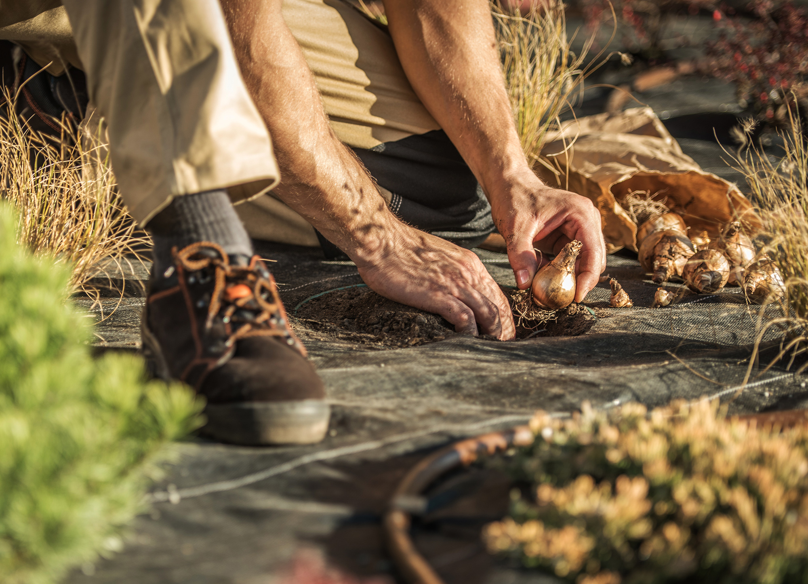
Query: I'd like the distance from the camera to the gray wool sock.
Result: about 0.814m
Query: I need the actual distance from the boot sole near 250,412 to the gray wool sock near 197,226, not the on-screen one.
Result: about 0.195m
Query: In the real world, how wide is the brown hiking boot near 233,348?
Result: about 0.111m
